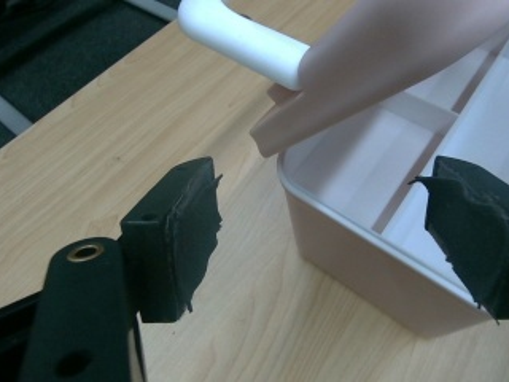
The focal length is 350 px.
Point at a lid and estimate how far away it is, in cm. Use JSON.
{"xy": [395, 40], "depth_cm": 8.9}
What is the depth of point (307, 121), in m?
0.138
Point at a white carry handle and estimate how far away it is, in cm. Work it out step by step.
Position in the image: (256, 46)
Endpoints: (233, 60), (252, 21)
Span in pixels = sqrt((252 - 233)**2 + (60 - 21)**2) = 43 px
True span ~ 1.7 cm
Distance = focal length * true span / span in pixels = 350 * 1.7 / 43 = 13.8 cm
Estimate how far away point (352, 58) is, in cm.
10.3
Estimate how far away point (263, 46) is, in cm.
13.0
